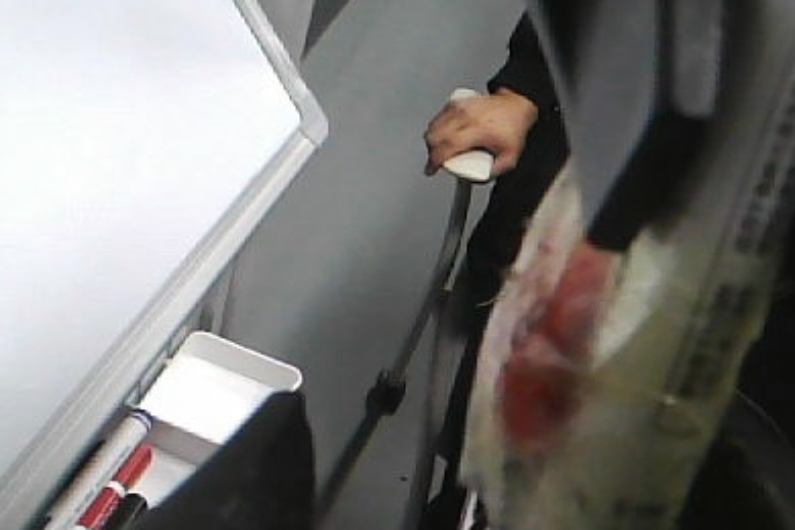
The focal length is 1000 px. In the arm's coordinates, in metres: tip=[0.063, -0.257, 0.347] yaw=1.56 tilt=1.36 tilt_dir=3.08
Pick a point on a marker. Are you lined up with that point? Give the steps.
Marker: at (669, 406)
Where the gripper would land, going straight down: (503, 465)
Gap right in the picture ≈ 0.007 m
Gap up in the picture ≈ -0.016 m (as if seen from straight overhead; perspective puts the point's pixel above the landing spot)
Picture right, in the arm's axes = (cos(yaw), sin(yaw)) = (cos(1.56), sin(1.56)) = (0.011, 1.000)
Picture up, in the arm's axes = (-sin(yaw), cos(yaw)) = (-1.000, 0.011)
Move = gap right × picture right + gap up × picture up = 0.007 × (0.011, 1.000) + (-0.016) × (-1.000, 0.011) = (0.016, 0.007) m
New position = tip + move = (0.063, -0.257) + (0.016, 0.007) = (0.079, -0.250) m
Distance to move = √(0.016² + 0.007²) = 0.017 m
Lined up (within 0.02 m)? 0.017 < 0.02, so yes
